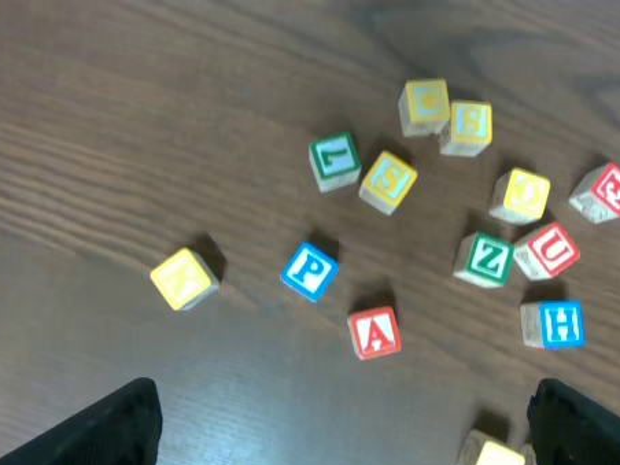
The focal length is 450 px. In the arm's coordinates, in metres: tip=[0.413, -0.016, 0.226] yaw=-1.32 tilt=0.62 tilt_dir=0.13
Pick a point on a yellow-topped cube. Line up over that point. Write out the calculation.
Yellow-topped cube: at (523, 187)
Going straight down, the gripper lands at: (311, 344)
Gap right in the picture ≈ 0.149 m
Gap up in the picture ≈ 0.114 m
Picture right, in the arm's axes = (cos(yaw), sin(yaw)) = (cos(-1.32), sin(-1.32)) = (0.248, -0.969)
Picture up, in the arm's axes = (-sin(yaw), cos(yaw)) = (0.969, 0.248)
Move = gap right × picture right + gap up × picture up = 0.149 × (0.248, -0.969) + 0.114 × (0.969, 0.248) = (0.147, -0.116) m
Target = tip + move = (0.413, -0.016) + (0.147, -0.116) = (0.560, -0.132) m
Distance to move = √(0.147² + (-0.116)²) = 0.187 m
Lined up already (within 0.02 m)? 0.187 ≥ 0.02, so no
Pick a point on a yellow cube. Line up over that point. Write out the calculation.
Yellow cube: at (184, 280)
Going straight down, the gripper lands at: (311, 344)
Gap right in the picture ≈ -0.086 m
Gap up in the picture ≈ 0.042 m
Picture right, in the arm's axes = (cos(yaw), sin(yaw)) = (cos(-1.32), sin(-1.32)) = (0.248, -0.969)
Picture up, in the arm's axes = (-sin(yaw), cos(yaw)) = (0.969, 0.248)
Move = gap right × picture right + gap up × picture up = -0.086 × (0.248, -0.969) + 0.042 × (0.969, 0.248) = (0.019, 0.094) m
Target = tip + move = (0.413, -0.016) + (0.019, 0.094) = (0.432, 0.078) m
Distance to move = √(0.019² + 0.094²) = 0.096 m
Lined up already (within 0.02 m)? 0.096 ≥ 0.02, so no
